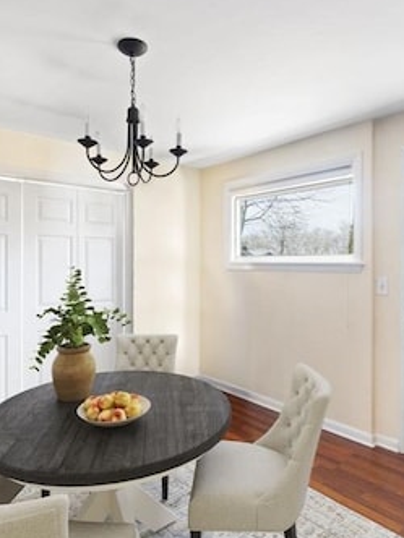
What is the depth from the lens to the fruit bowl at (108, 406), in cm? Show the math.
Edges: (78, 417), (150, 401)
True size parallel to the image plane: about 29.7 cm
Apparent size = sqrt((150 - 78)^2 + (417 - 401)^2) = 74 px
Focal length: about 420 px
Depth = focal length * true size / apparent size = 420 * 29.7 / 74 = 168.6 cm
